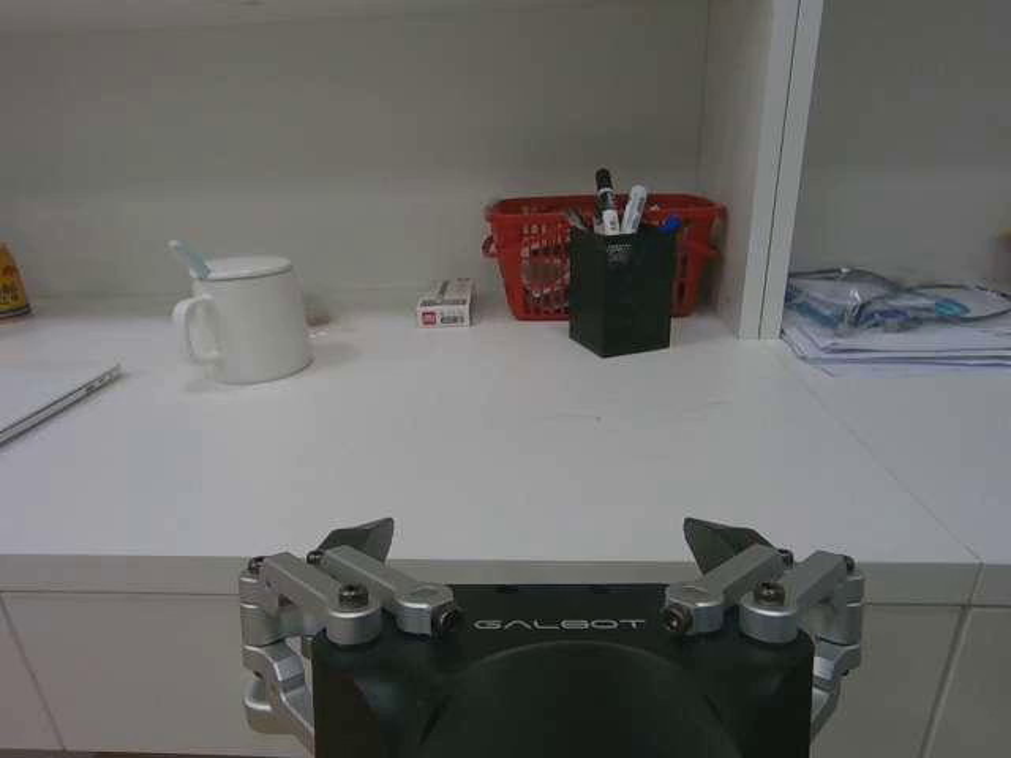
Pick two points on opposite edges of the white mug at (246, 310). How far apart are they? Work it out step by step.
True size: about 10.2 cm
Edges: (174, 315), (303, 307)
Size in the image = sqrt((303 - 174)^2 + (315 - 307)^2) = 129 px
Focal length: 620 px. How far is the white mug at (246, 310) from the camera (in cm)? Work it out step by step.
Depth = focal length * true size / size in the image = 620 * 10.2 / 129 = 49.0 cm
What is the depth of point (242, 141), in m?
0.775
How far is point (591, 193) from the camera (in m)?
0.775
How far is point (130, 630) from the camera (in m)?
0.332
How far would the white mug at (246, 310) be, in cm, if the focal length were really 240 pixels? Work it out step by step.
Depth = focal length * true size / size in the image = 240 * 10.2 / 129 = 19.0 cm
